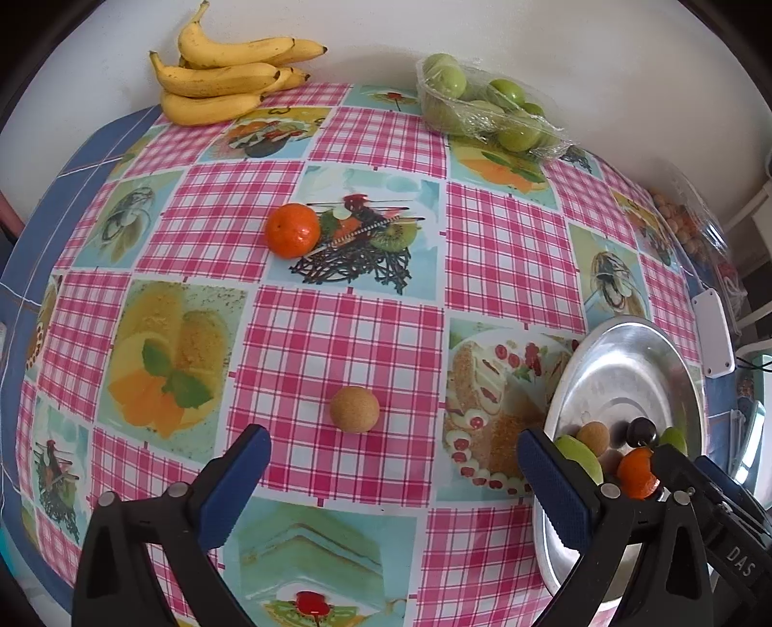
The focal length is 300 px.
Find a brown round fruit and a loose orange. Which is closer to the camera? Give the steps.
Brown round fruit: at (353, 409), depth ≈ 14.4 cm
Loose orange: at (292, 229), depth ≈ 16.7 cm
Comparison: 14.4 < 16.7
Answer: brown round fruit
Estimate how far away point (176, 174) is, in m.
0.20
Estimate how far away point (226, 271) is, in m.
0.18
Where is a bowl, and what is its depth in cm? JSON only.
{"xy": [627, 347], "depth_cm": 19.0}
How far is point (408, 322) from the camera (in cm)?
18.6
